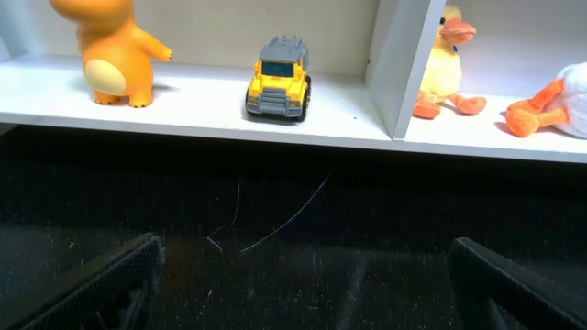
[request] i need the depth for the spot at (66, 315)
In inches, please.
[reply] 2.4
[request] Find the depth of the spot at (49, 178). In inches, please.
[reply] 14.0
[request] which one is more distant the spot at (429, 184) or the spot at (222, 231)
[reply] spot at (429, 184)
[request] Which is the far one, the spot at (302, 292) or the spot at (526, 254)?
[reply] spot at (526, 254)
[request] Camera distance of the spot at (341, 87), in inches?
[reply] 16.2
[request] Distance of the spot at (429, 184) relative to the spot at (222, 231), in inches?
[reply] 10.6
